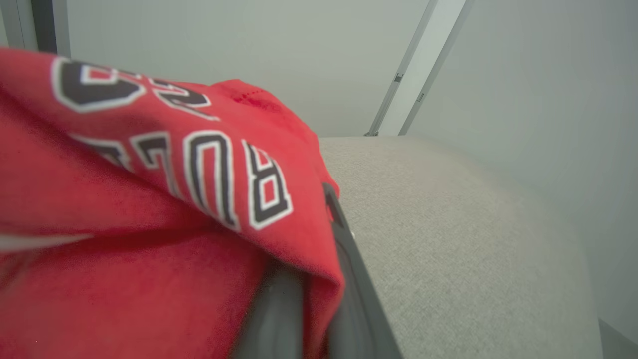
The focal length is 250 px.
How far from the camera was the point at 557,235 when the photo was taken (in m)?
0.393

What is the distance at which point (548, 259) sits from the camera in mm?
315

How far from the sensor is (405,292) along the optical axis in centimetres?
19.9

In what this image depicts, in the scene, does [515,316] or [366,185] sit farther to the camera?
[366,185]

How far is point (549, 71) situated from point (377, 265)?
815 millimetres

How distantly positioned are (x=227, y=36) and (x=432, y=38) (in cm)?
74.9

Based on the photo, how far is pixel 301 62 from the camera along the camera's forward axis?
2.308 ft

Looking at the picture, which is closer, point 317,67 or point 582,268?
point 582,268

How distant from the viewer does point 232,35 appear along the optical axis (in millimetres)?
545

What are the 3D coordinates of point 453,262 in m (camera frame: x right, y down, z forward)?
(0.142, 0.088, 0.250)

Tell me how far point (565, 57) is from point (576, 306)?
2.251 feet

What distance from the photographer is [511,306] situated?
21.9cm

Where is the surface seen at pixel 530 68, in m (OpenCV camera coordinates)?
(0.617, -0.315, 0.676)

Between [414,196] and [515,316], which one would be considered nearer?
[515,316]

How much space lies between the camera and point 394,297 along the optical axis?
0.627 feet

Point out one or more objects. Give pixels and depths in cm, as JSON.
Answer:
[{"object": "seat", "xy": [448, 224], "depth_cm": 30.9}]

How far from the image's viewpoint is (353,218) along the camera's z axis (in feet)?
0.855

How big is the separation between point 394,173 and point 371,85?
694mm
